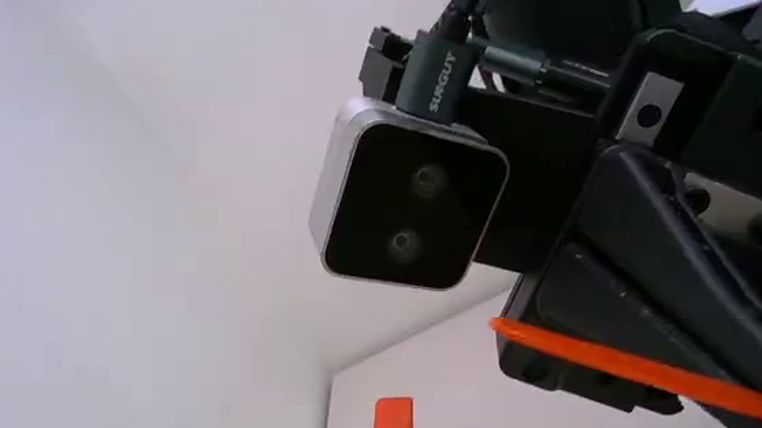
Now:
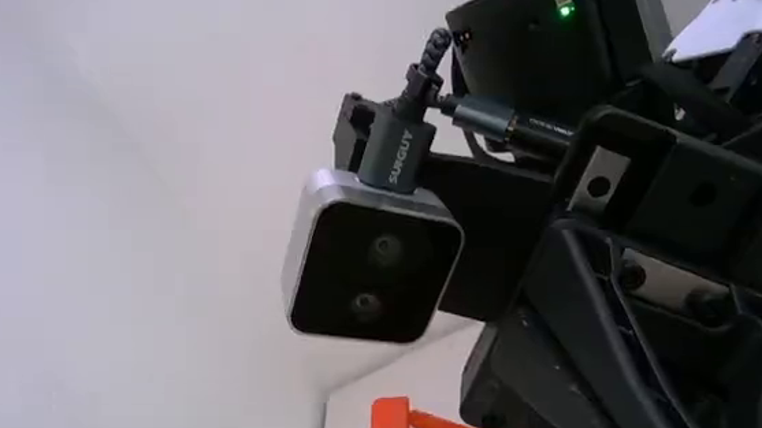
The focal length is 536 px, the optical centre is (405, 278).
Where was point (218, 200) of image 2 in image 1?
[225, 180]
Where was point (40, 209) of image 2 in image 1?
[50, 184]
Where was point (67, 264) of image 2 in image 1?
[76, 239]
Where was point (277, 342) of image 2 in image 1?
[282, 323]
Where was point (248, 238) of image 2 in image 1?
[254, 219]
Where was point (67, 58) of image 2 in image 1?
[76, 37]
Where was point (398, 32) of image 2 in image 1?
[405, 12]
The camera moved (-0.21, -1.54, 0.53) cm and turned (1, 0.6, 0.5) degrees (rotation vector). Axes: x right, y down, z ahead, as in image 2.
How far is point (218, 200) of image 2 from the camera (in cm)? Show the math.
Match in image 1: (225, 180)
Lens distortion: small
With the camera's turn undone = (225, 180) rotated by (-1, -0.6, -0.5) degrees = (218, 191)
Parallax in y = 191 - 200 = -9 px, too small to triangulate
Estimated depth: about 89.0 cm
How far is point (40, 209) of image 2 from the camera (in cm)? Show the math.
Match in image 1: (50, 184)
Lens distortion: small
With the camera's turn undone = (50, 184) rotated by (-1, -0.6, -0.5) degrees = (42, 196)
Parallax in y = 196 - 209 = -13 px
Pixels from centre = 196 - 278 = -82 px
Depth = (focal length * move down - pixels from centre * move ahead) / parallax = (536 * (-1.54) - (-82) * 0.53) / (-13) = (-825.44 - (-43.46)) / (-13) = -781.98 / (-13) = 60.2 cm
